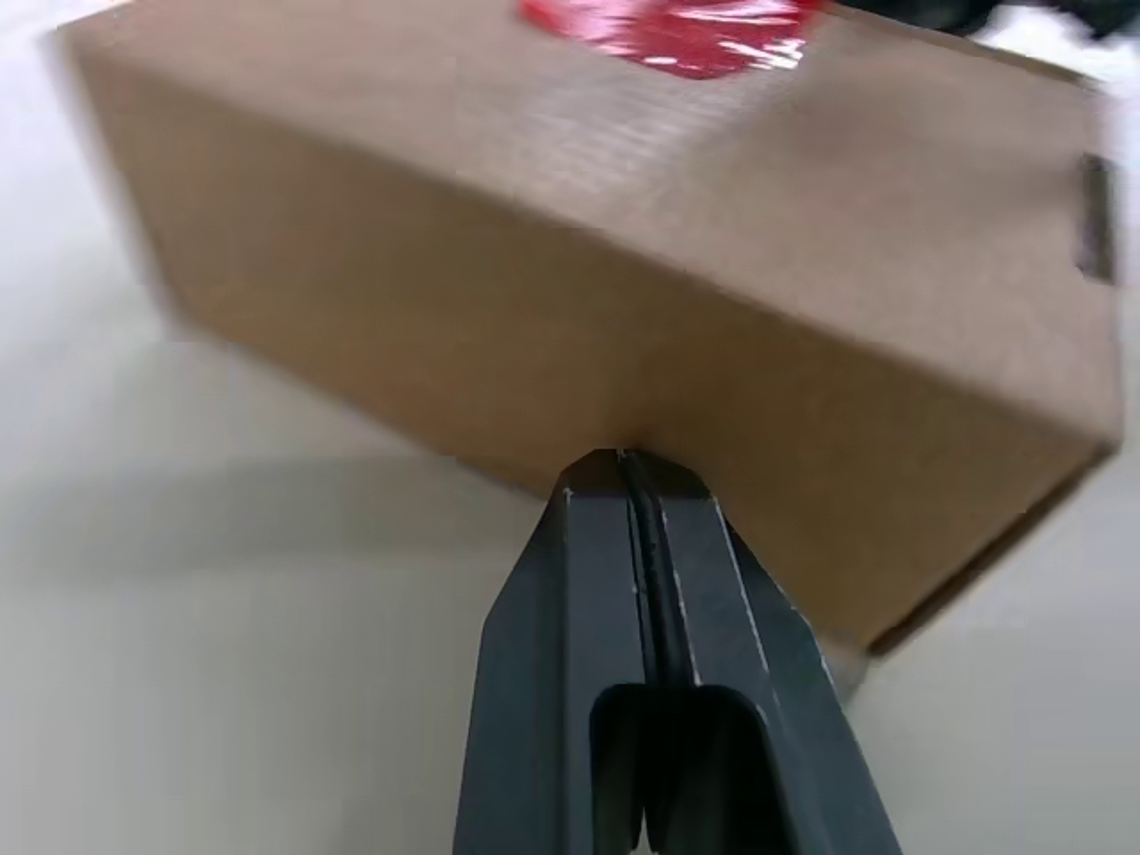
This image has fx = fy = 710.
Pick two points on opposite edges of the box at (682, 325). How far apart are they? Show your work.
Actual span: about 14.5 cm
Endpoints: (182, 310), (1114, 339)
Span in pixels = sqrt((1114 - 182)^2 + (339 - 310)^2) = 932 px
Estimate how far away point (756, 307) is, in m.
0.07
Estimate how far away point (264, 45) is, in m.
0.10
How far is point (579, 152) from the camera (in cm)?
9.0
